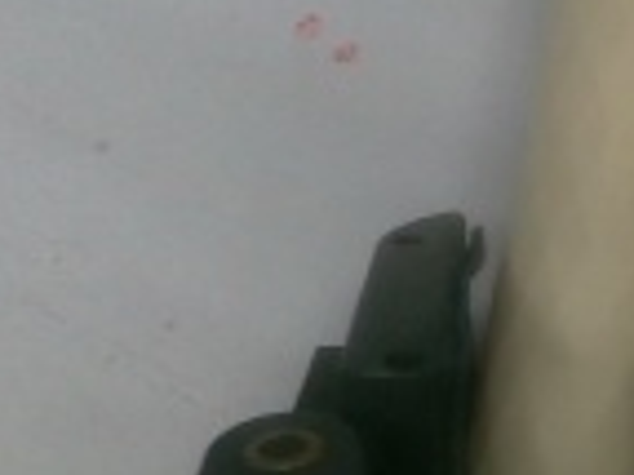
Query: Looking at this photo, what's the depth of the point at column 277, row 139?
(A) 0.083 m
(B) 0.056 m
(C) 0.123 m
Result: (C) 0.123 m
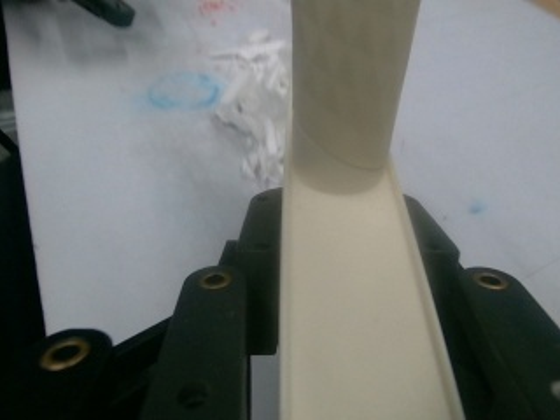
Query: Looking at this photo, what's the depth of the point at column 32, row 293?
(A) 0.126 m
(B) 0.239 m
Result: (B) 0.239 m
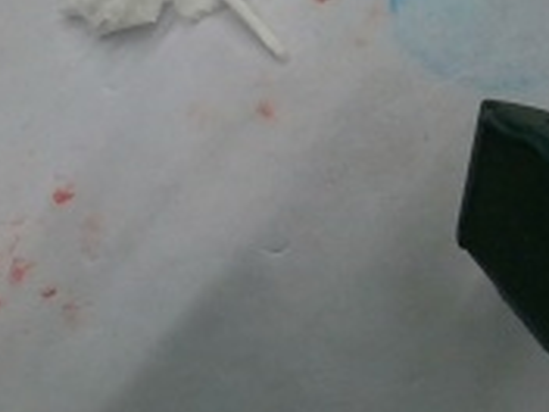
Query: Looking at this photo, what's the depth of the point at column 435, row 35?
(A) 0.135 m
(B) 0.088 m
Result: (A) 0.135 m
